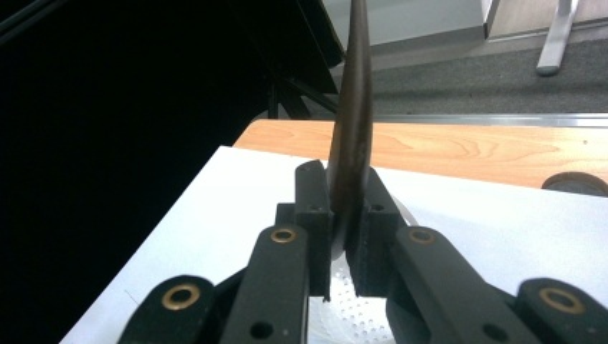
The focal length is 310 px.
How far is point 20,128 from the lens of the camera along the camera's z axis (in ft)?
2.68

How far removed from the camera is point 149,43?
1033mm

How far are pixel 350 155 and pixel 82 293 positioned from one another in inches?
46.97

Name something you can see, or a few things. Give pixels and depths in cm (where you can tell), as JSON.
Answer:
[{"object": "thin dark utensil", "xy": [352, 129]}, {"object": "basket", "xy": [352, 316], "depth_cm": 28.5}]

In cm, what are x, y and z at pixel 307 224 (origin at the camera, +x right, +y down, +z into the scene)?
(0.1, 1.3, 7.9)

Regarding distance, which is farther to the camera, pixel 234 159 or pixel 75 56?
pixel 75 56

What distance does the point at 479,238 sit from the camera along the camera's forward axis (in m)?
0.28

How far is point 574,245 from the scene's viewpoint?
245 millimetres

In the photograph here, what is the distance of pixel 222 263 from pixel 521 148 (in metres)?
0.39

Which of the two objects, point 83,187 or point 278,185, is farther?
point 83,187

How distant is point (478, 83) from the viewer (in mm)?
1329

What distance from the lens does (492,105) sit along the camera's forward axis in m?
1.22

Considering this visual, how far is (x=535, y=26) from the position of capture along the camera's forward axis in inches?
54.04

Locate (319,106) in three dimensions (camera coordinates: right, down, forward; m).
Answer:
(0.093, -0.375, 1.771)

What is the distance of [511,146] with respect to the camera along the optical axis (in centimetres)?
34.5

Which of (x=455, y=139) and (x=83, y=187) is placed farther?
(x=83, y=187)

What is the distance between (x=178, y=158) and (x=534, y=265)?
3.719 ft

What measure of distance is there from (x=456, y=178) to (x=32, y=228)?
41.90 inches
